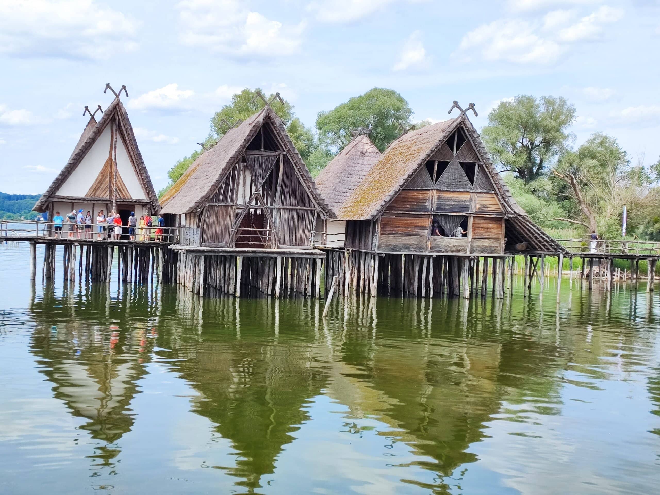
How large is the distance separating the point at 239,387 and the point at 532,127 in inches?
1804

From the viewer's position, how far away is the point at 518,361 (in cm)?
1576

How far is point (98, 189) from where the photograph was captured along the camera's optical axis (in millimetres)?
27500

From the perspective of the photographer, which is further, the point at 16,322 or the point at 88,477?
the point at 16,322

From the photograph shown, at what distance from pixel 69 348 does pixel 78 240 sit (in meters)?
12.0

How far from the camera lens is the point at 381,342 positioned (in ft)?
57.3

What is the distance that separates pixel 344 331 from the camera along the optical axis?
18.9 m

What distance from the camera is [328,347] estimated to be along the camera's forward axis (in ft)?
54.1

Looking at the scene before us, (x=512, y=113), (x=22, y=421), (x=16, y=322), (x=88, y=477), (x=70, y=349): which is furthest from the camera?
(x=512, y=113)

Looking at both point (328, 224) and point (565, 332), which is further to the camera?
point (328, 224)

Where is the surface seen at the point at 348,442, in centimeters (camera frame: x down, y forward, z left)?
(247, 966, -24)

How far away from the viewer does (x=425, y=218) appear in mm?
27281

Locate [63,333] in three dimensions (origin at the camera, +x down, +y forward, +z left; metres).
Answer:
(1.91, 16.88, 5.89)

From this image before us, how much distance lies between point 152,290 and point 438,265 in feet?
36.5

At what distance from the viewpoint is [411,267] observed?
29031 mm

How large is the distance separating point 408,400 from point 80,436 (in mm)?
4907

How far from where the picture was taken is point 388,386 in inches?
504

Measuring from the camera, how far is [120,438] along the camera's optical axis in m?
9.44

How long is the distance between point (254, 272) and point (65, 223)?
718 centimetres

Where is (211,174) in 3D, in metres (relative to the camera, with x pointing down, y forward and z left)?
(-2.49, 26.09, 4.05)

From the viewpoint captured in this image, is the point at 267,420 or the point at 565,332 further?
the point at 565,332

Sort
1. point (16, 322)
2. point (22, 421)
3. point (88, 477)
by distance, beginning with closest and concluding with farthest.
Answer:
point (88, 477) → point (22, 421) → point (16, 322)

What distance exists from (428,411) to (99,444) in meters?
4.70
